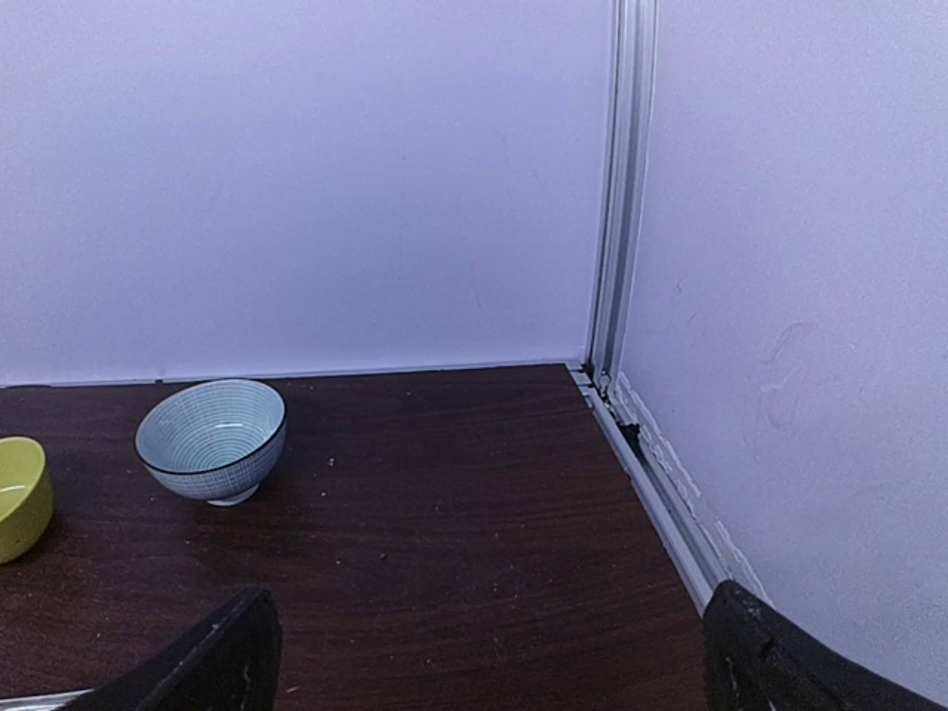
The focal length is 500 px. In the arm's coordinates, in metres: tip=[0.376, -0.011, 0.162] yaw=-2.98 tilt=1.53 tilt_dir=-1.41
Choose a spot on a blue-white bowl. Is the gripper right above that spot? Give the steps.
Blue-white bowl: pixel (209, 443)
Going straight down, the gripper lands: below the picture
Error right in the picture ≈ -0.207 m
Error up in the picture ≈ 0.212 m
Picture right, in the arm's axes = (cos(yaw), sin(yaw)) = (cos(-2.98), sin(-2.98)) = (-0.987, -0.161)
Picture up, in the arm's axes = (-sin(yaw), cos(yaw)) = (0.161, -0.987)
Move = error right × picture right + error up × picture up = -0.207 × (-0.987, -0.161) + 0.212 × (0.161, -0.987) = (0.238, -0.176) m
Target = tip + move = (0.376, -0.011) + (0.238, -0.176) = (0.614, -0.187) m
Distance to move = √(0.238² + (-0.176)²) = 0.296 m
Lined up (within 0.02 m)? 0.296 ≥ 0.02, so no
